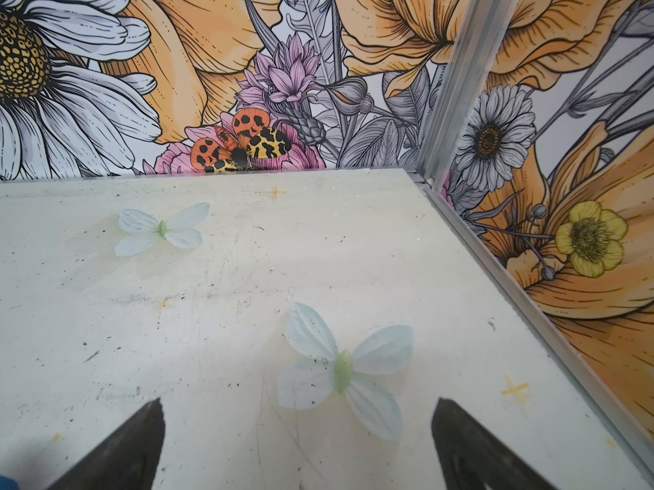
Taking depth into account, the spot at pixel [608, 127] and the spot at pixel [498, 467] are 0.321 metres apart.
Taking depth into account, the spot at pixel [212, 466] and the spot at pixel [464, 107] are 0.482 metres apart.
Taking depth into account, the spot at pixel [274, 161] and the spot at pixel [175, 47] are 0.181 metres apart.
Between the spot at pixel [274, 161] and the spot at pixel [175, 47], the one more in the foreground is the spot at pixel [175, 47].
